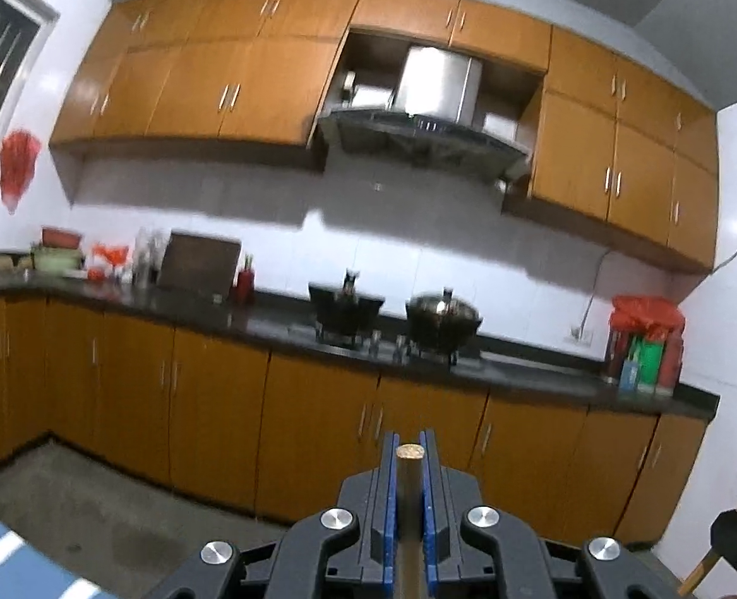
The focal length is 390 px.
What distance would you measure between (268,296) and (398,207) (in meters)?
0.76

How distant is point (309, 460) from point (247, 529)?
416 mm

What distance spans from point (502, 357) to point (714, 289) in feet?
4.03

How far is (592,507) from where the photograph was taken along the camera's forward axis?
126.8 cm

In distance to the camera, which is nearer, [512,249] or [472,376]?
[472,376]

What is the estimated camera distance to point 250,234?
6.159ft

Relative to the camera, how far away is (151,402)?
51.92 inches

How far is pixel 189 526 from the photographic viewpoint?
1.20m

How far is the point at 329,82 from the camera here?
1481 mm

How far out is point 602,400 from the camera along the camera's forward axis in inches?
49.70

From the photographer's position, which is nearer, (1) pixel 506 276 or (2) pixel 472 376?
(2) pixel 472 376

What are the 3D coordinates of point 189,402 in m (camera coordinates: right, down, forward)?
(-0.679, 0.364, 1.312)

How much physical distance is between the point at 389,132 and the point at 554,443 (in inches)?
53.82

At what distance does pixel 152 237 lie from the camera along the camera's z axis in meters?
1.79

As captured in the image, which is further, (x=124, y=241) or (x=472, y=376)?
(x=124, y=241)

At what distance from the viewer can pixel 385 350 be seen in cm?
138.8

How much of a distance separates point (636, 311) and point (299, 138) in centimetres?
178.8

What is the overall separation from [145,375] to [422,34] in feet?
6.01

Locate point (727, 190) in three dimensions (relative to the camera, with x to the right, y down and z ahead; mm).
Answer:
(1851, -662, 1342)

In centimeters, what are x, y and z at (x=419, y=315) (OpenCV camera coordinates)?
(19.9, 6.3, 152.9)

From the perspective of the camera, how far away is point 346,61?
1.62m
